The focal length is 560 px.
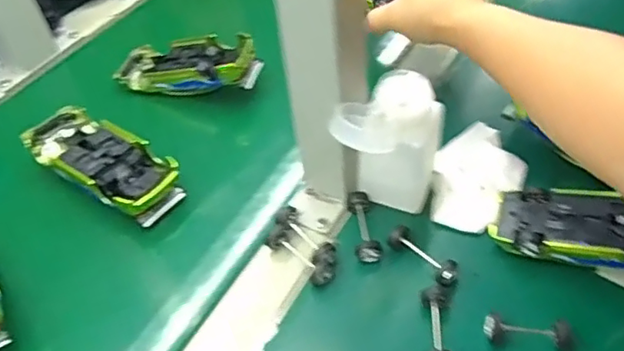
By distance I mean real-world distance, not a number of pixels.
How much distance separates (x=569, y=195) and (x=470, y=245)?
0.275 feet

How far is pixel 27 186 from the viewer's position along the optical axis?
0.580 m

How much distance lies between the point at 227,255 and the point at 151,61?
227mm

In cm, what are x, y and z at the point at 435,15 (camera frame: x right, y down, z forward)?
(10.0, -12.8, 44.2)

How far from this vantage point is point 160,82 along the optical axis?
54.0cm

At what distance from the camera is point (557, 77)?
33.3 cm

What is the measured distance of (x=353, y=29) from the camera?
1.130 feet

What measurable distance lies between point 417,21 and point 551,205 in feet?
0.604

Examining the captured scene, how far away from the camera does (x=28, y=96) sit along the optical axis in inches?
23.05

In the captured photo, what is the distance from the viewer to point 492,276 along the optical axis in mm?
397

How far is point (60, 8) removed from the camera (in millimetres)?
616

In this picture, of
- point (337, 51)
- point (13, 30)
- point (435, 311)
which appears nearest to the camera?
point (337, 51)

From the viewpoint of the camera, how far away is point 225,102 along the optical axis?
55.0 centimetres

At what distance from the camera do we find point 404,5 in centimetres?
46.5

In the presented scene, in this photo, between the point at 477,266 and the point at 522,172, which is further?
the point at 522,172

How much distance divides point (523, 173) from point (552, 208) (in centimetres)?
5.7

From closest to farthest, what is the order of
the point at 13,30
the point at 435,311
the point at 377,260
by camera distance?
the point at 435,311, the point at 377,260, the point at 13,30

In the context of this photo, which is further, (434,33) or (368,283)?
(434,33)

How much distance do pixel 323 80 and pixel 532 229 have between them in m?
0.187

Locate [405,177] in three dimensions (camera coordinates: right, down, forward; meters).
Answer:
(0.070, 0.001, 0.410)

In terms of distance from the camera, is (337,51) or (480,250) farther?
(480,250)

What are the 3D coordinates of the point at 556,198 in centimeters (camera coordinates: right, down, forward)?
(18.5, 1.7, 40.3)

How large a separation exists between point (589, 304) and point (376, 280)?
155 millimetres
